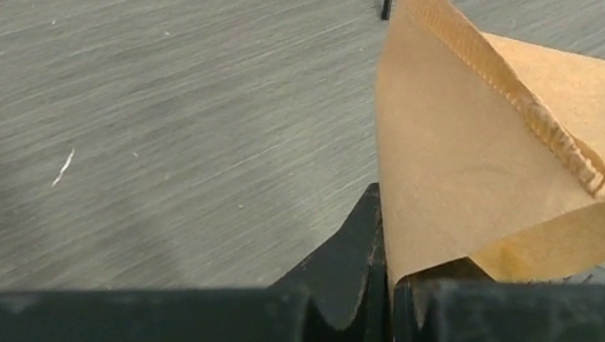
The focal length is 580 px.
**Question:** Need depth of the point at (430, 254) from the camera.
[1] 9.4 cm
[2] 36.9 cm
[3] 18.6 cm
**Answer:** [1]

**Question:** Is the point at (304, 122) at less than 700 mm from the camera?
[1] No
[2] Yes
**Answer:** [2]

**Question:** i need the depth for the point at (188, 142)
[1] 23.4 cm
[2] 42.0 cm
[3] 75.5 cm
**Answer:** [2]

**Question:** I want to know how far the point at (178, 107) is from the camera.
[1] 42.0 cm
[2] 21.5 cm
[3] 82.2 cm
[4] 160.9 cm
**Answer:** [1]

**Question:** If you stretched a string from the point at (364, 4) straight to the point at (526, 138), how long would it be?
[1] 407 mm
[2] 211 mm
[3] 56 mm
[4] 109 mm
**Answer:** [1]

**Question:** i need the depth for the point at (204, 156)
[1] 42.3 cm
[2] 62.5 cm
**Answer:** [1]

